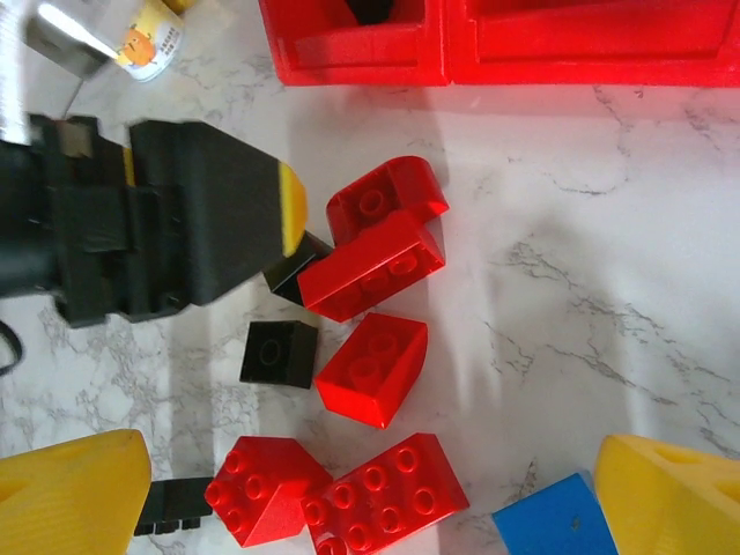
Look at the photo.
will need to grip the flat black square brick @ <280, 353>, how wide is it
Use a full sentence.

The true width of the flat black square brick @ <280, 353> is 3.7 centimetres.

Estimate the real-world distance between the flat black square brick @ <280, 353> and the blue brick @ <555, 520>. Use a full sentence.

The Euclidean distance from the flat black square brick @ <280, 353> to the blue brick @ <555, 520> measures 13.9 centimetres.

Of the flat black square brick @ <280, 353> and the blue brick @ <555, 520>, which is a longer way from the camera? Use a full sentence.

When the flat black square brick @ <280, 353> and the blue brick @ <555, 520> are compared by camera distance, the farther is the flat black square brick.

